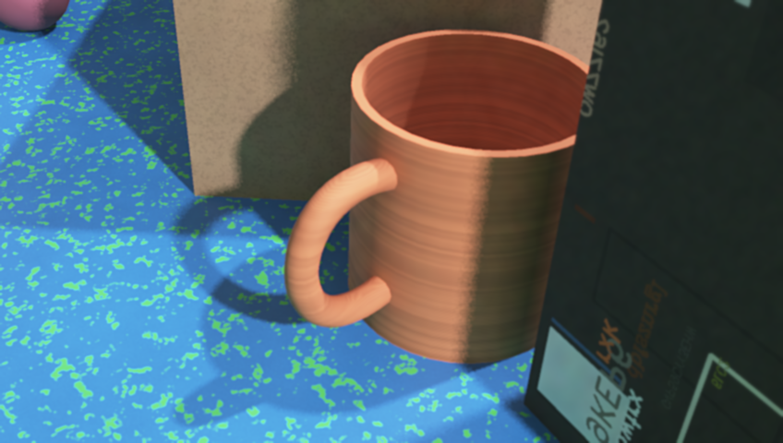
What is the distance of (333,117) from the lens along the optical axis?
33.9 cm

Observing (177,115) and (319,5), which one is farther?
(177,115)

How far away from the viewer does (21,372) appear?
11.17 inches

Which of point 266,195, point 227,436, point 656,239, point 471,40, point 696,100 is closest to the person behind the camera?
point 696,100

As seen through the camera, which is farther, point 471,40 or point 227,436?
point 471,40

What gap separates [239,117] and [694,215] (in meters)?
0.193

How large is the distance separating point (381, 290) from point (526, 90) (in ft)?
0.287

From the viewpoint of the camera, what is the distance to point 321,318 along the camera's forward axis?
268 mm

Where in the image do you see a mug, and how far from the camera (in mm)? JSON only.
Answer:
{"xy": [442, 205], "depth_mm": 258}

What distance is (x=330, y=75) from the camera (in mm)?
328

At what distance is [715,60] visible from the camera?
179mm

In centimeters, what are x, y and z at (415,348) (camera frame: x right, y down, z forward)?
(0.8, 4.2, 29.5)

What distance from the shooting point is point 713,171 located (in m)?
0.187

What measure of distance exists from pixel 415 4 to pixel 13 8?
24.0cm

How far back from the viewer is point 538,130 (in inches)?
12.47

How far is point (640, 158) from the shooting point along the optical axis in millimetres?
205

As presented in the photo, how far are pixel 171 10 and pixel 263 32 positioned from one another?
0.201m

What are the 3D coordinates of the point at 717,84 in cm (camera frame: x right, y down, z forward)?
(6.5, -2.7, 18.0)
